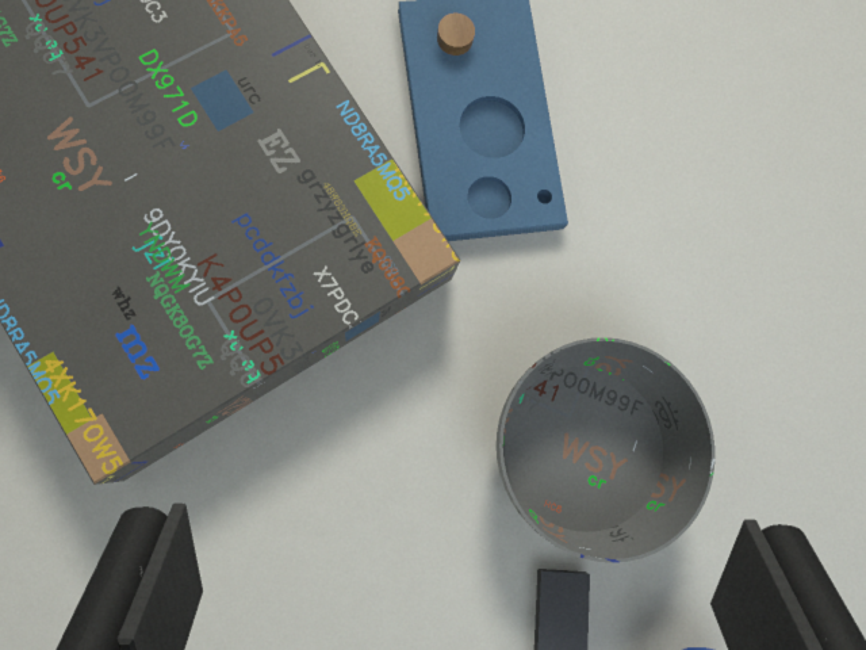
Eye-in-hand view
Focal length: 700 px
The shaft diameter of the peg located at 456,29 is 0.7 inches.
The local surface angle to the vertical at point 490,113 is 90°.
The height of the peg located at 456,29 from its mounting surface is 0.3 inches.
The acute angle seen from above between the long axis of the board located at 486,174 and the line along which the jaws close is 80°.
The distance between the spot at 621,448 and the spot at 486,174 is 5.4 inches.
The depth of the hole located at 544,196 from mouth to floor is 0.2 inches.
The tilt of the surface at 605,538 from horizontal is 70°.
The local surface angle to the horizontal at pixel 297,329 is 0°.
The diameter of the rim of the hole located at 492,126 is 1.2 inches.
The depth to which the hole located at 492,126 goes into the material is 0.2 inches.
